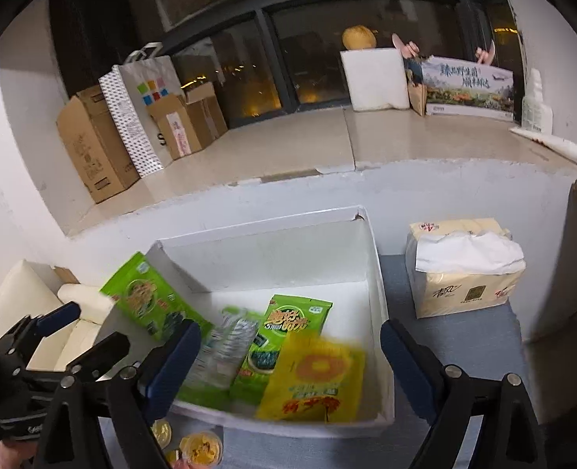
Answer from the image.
The range from the camera to point (388, 298) is 0.281 m.
The scene depth at point (197, 62) is 0.698 m.
The depth of point (399, 406) is 0.174 m.
Point (307, 407) and point (197, 62) are 1.030 m apart.
